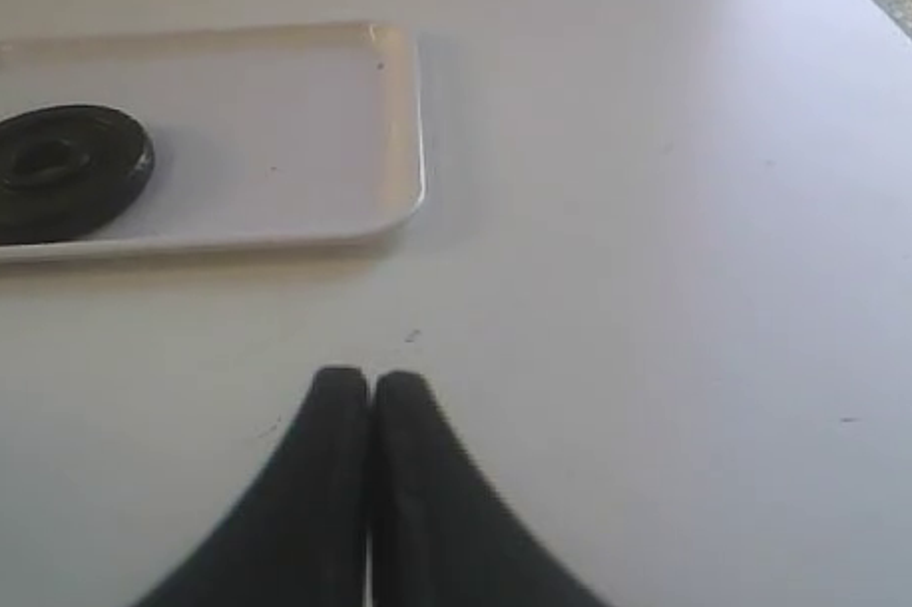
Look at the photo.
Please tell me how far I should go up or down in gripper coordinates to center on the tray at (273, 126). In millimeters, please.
Shift 72 mm down.
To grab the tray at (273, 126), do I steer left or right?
From what I can see, left.
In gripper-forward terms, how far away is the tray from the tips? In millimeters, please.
Around 351 mm forward.
